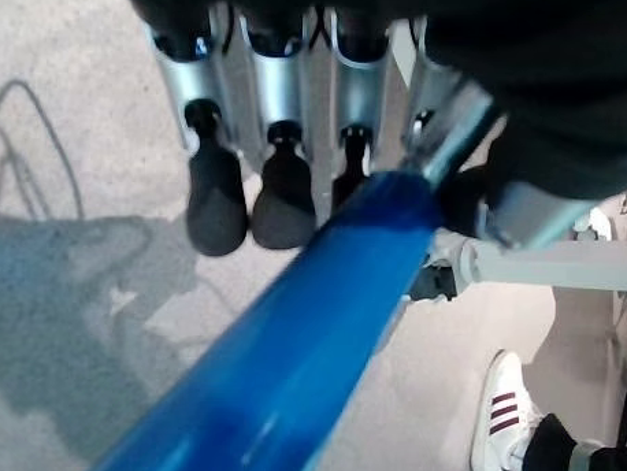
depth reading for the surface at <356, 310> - 4 inches
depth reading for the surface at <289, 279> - 4 inches
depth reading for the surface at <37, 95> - 16 inches
